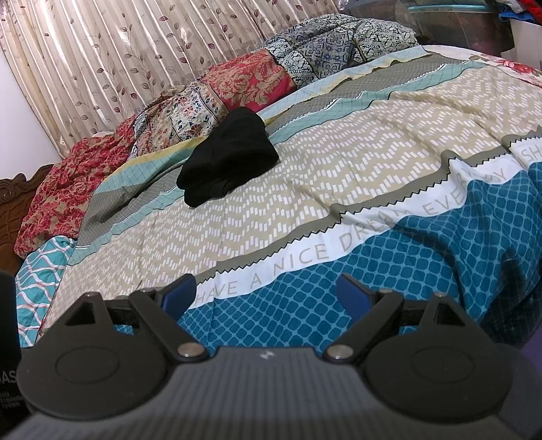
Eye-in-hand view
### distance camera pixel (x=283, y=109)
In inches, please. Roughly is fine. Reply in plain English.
Around 25 inches.

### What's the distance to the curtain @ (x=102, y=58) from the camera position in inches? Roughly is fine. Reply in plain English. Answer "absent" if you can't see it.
I'd estimate 39 inches.

